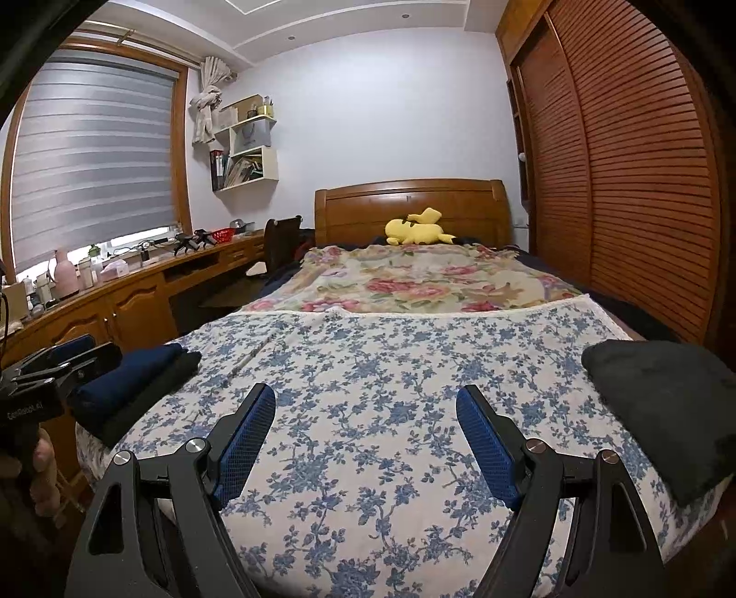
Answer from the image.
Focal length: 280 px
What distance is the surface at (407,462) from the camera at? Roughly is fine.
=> I'd estimate 1 ft.
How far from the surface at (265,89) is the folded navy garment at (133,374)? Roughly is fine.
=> My estimate is 8 ft.
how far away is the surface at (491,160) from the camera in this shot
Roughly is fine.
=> The surface at (491,160) sits about 5 ft away.
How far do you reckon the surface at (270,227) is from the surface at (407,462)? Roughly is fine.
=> I get 5 ft.
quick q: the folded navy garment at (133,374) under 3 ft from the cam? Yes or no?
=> yes
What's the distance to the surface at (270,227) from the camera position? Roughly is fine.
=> It's 5 ft away.
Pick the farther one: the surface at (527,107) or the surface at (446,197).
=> My answer is the surface at (446,197).
